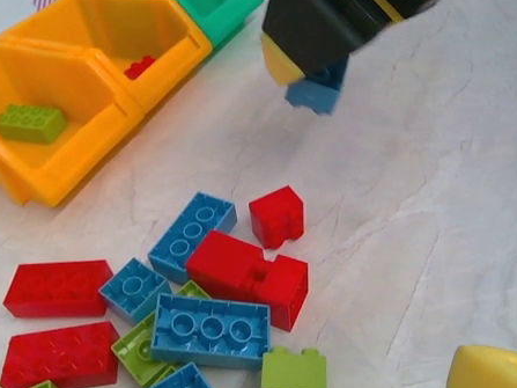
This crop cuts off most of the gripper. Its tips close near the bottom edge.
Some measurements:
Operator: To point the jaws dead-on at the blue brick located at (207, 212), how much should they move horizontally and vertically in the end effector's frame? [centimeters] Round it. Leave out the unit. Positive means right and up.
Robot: -1, -8
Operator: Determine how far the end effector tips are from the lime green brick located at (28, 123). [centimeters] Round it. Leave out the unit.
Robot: 40
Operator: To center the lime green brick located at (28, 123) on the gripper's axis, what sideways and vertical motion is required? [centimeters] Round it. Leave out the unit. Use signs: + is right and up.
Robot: -18, -5
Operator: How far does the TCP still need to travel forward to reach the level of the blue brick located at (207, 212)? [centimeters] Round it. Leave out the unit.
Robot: 22
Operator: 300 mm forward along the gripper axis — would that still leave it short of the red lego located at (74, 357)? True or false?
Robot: false
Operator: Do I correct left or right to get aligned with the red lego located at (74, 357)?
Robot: left
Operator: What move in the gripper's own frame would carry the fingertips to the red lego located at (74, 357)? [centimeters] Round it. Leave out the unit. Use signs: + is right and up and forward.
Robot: -8, -12, 13
